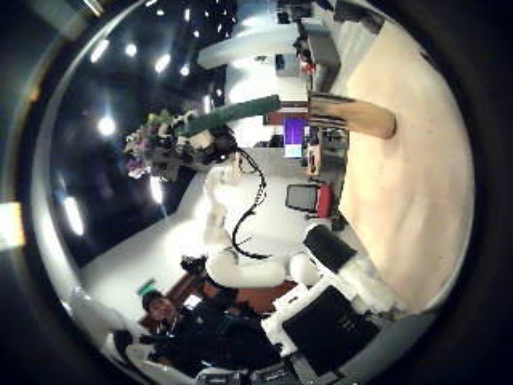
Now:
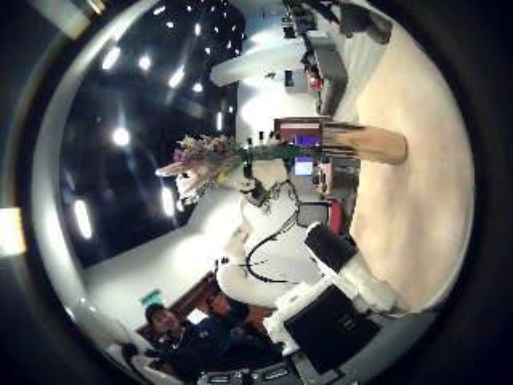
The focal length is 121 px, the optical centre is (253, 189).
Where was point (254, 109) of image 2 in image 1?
[242, 92]
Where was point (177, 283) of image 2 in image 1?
[171, 270]
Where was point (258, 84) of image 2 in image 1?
[248, 67]
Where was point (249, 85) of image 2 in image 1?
[238, 68]
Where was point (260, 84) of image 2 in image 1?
[250, 67]
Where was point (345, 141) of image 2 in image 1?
[333, 112]
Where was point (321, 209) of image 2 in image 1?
[310, 191]
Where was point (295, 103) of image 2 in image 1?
[286, 87]
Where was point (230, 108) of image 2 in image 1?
[217, 91]
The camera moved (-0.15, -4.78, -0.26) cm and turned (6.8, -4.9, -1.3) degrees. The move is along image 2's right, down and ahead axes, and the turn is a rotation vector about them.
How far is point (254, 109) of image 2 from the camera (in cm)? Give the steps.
In image 1: (242, 92)
Lens distortion: too large to triangulate
Depth ≈ 391.8 cm
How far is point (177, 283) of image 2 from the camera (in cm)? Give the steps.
In image 1: (171, 270)
Lens distortion: too large to triangulate
Depth ≈ 119.3 cm
